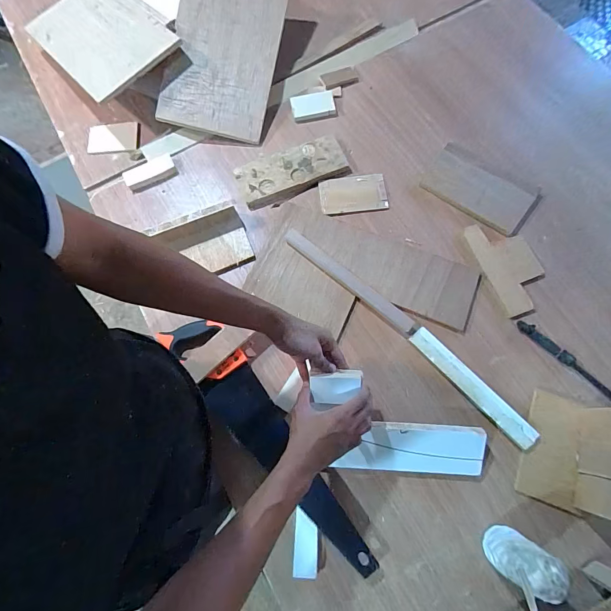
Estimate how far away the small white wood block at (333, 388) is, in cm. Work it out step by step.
Endpoints: (310, 391), (362, 384)
Physical size ~ 8.2 cm
Size in the image = sqrt((362 - 310)**2 + (391 - 384)**2) = 52 px
Focal length ~ 350 px
Depth = focal length * physical size / size in the image = 350 * 8.2 / 52 = 55.2 cm
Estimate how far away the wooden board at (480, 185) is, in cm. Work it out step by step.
Endpoints: (430, 163), (526, 218)
Physical size ~ 23.7 cm
Size in the image = sqrt((526 - 430)**2 + (218 - 163)**2) = 111 px
Depth = focal length * physical size / size in the image = 350 * 23.7 / 111 = 74.7 cm
